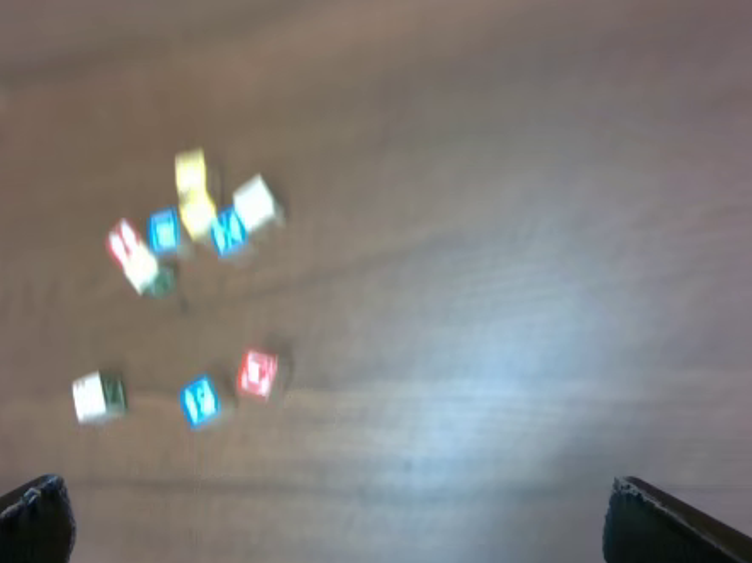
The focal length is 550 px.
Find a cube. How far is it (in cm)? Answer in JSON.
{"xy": [96, 390], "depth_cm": 48.4}
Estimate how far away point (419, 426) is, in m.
0.418
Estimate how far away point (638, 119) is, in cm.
41.1
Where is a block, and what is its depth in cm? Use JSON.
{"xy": [259, 371], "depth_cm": 43.6}
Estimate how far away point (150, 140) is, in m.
0.558
